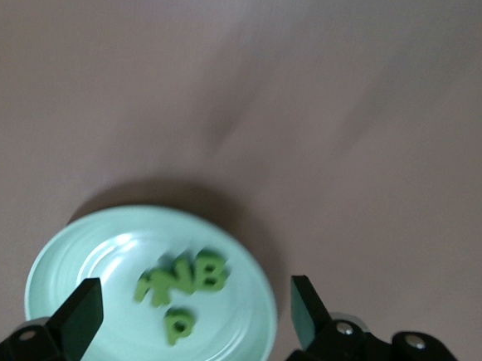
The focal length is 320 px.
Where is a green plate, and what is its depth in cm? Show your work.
Location: (115, 244)
Opposite edges: (26, 283), (268, 283)
Span in the image = 268 - 26 = 242 px
Actual span ≈ 19.0 cm
Distance from the camera = focal length × actual span / span in the image = 320 × 19.0 / 242 = 25.1 cm
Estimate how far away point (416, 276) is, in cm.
26.6
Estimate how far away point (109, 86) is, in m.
0.232
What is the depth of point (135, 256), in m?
0.262
